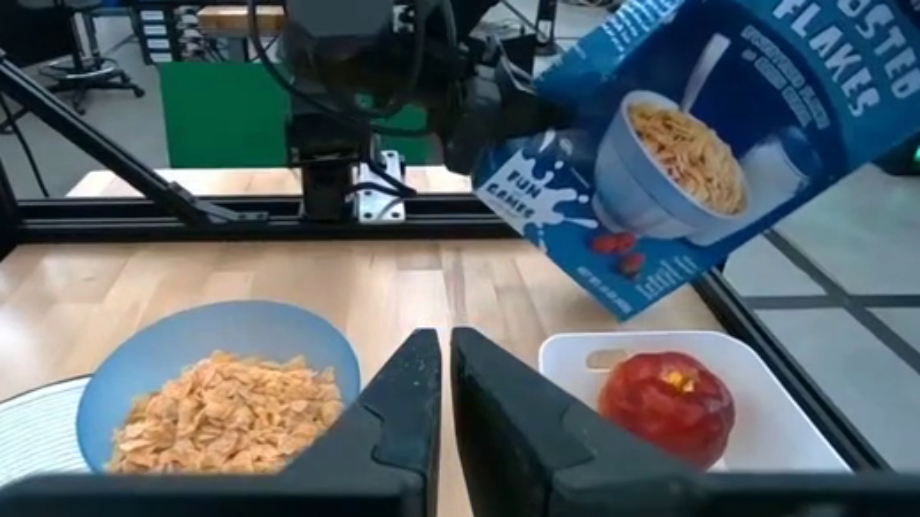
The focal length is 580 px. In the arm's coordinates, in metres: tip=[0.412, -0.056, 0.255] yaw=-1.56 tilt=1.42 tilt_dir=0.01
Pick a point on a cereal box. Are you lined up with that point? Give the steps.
Cereal box: at (764, 123)
Spot straight below the gripper: below the image
Gap right in the image ≈ 0.242 m
Gap up in the image ≈ 0.287 m
Image right, in the arm's axes = (cos(yaw), sin(yaw)) = (cos(-1.56), sin(-1.56)) = (0.011, -1.000)
Image up, in the arm's axes = (-sin(yaw), cos(yaw)) = (1.000, 0.011)
Move = gap right × image right + gap up × image up = 0.242 × (0.011, -1.000) + 0.287 × (1.000, 0.011) = (0.290, -0.239) m
Goal = tip + move = (0.412, -0.056) + (0.290, -0.239) = (0.702, -0.295) m
Distance to move = √(0.290² + (-0.239)²) = 0.376 m
Lined up (within 0.02 m)? 0.376 ≥ 0.02, so no
